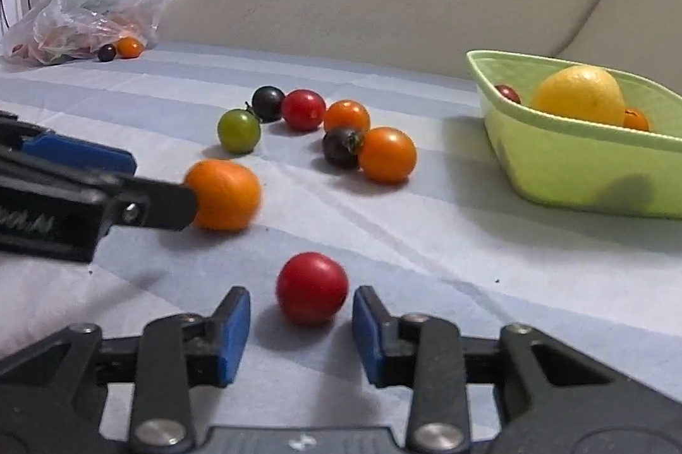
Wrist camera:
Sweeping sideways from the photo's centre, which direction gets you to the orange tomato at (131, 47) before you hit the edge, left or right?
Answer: left
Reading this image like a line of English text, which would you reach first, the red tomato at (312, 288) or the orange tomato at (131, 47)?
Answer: the orange tomato
